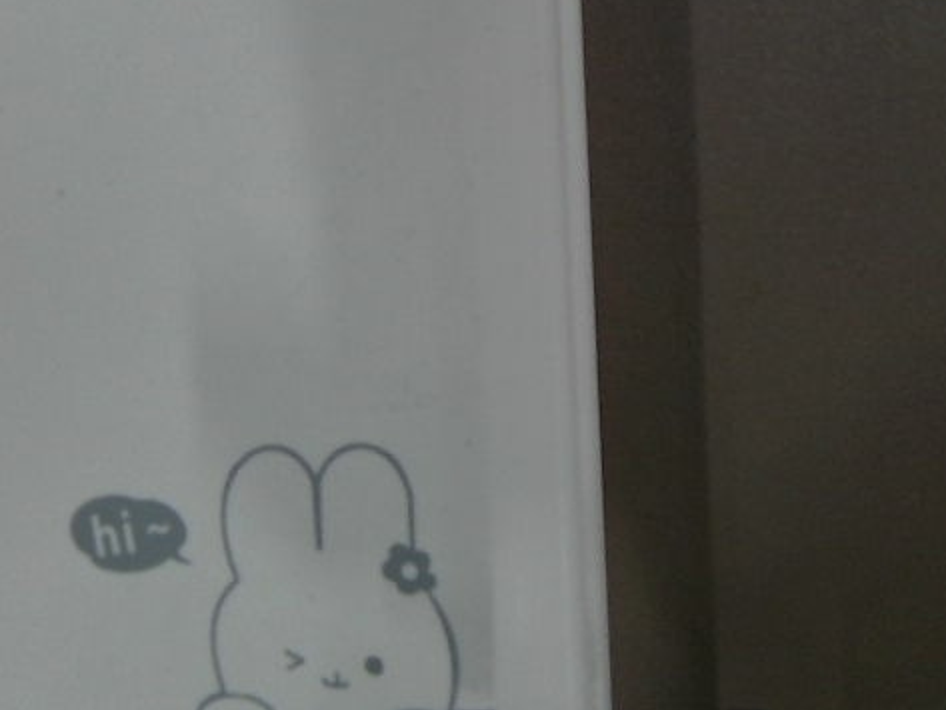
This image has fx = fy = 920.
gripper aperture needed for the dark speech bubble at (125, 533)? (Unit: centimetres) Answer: 1.5
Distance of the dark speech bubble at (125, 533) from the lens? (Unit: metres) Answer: 0.191
